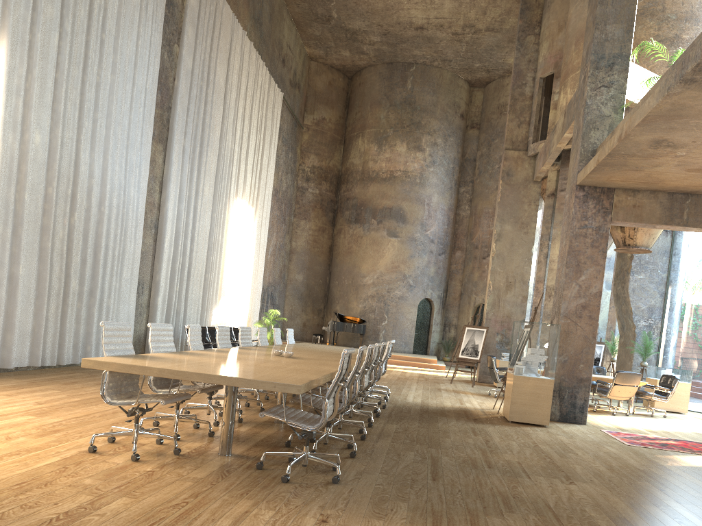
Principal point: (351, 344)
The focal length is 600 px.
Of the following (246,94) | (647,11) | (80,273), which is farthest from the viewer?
(246,94)

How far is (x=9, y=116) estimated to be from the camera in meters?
7.92

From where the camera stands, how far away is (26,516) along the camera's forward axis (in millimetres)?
3217

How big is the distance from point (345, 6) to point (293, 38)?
2456 millimetres

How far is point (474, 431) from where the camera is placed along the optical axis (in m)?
7.87

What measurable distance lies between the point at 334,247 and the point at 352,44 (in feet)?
25.2

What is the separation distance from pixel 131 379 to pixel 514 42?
20.6 m

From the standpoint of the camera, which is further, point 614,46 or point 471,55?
point 471,55

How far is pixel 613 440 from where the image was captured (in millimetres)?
8435

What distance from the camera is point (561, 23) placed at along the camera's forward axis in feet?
51.6

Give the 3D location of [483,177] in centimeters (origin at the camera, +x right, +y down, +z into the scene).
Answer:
(533, -670, 2419)

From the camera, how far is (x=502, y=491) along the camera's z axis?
4.86 meters

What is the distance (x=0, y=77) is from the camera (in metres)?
7.68

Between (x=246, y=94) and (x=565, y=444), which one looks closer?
(x=565, y=444)

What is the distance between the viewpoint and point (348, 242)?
24.3 metres

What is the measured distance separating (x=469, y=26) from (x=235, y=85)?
9.09m

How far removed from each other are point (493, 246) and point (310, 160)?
415 inches

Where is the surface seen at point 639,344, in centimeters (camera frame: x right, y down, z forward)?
(757, 1, 1578)

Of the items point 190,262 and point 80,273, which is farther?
point 190,262

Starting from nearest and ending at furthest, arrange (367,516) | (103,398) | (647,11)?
(367,516) < (103,398) < (647,11)

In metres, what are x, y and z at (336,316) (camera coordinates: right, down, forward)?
(-0.60, -1.13, 24.64)

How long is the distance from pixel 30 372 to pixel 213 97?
28.0ft

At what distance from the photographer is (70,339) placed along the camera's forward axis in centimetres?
979
